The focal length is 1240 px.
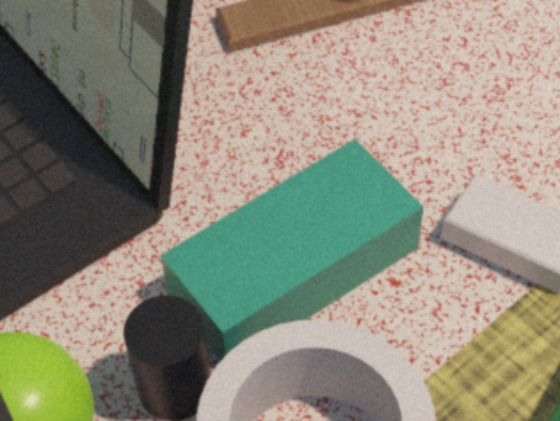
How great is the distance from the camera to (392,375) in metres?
0.557

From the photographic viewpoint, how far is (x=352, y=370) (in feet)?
1.886

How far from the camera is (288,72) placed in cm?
73.2

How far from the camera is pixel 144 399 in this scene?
23.36 inches

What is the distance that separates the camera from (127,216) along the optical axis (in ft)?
2.162

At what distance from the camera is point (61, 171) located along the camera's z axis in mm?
677
